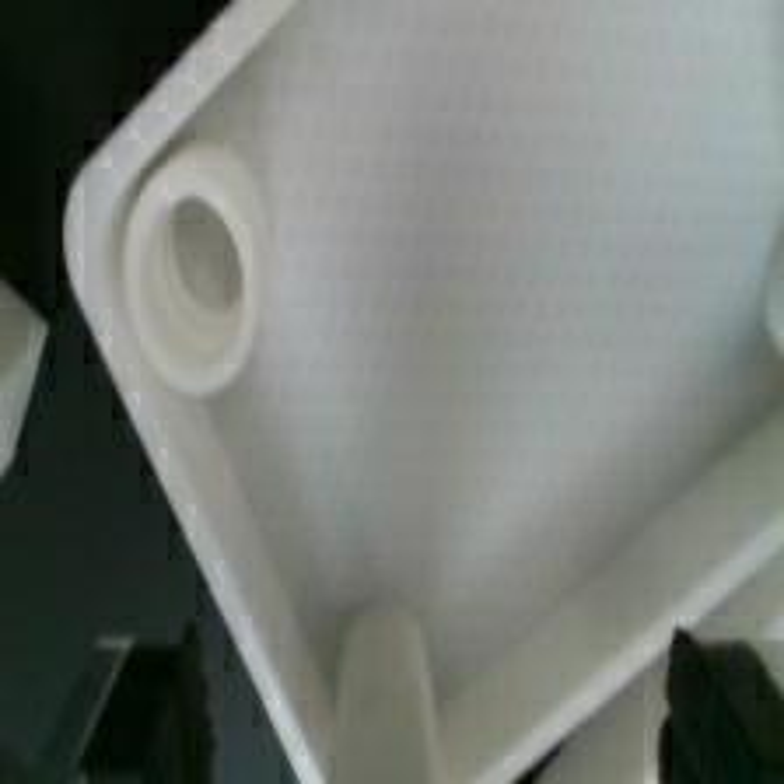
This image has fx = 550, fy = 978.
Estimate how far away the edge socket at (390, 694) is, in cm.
17.4
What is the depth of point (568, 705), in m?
0.185
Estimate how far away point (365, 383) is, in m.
0.179
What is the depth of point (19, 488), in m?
0.180
